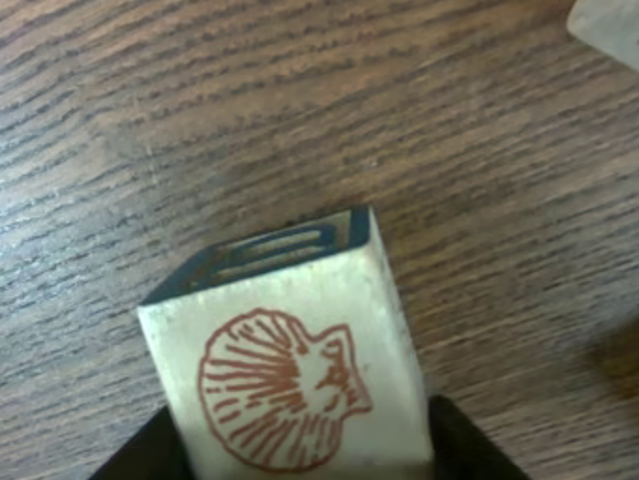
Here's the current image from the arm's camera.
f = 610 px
**Question:** What side-to-side motion aligns the claw with the red shell drawing at (283,390)?
**Answer:** left by 3 millimetres

**Question:** quick one: wrist camera frame, up or down for the fingers to point at the red shell drawing at (283,390)
1) down 2) up
**Answer:** 2

